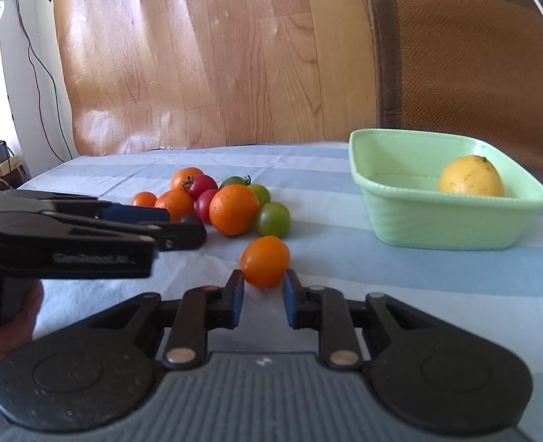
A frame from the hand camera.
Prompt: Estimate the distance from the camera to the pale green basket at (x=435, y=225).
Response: Estimated at 16.5 cm.

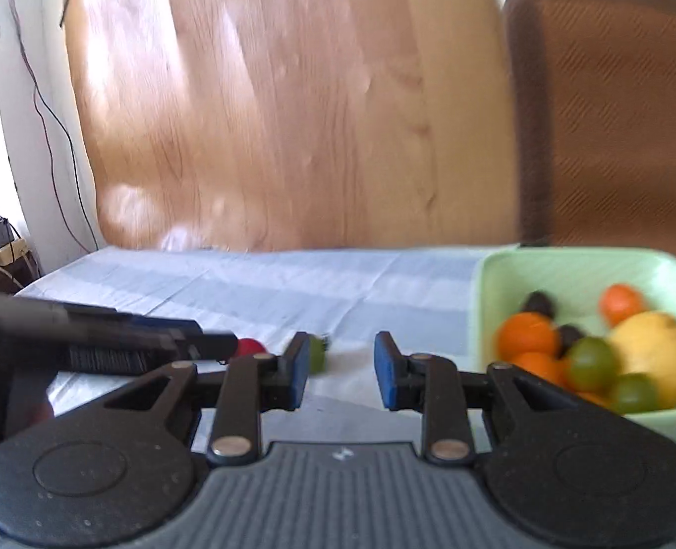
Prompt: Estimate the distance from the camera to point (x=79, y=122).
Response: Estimated at 58.7 cm.

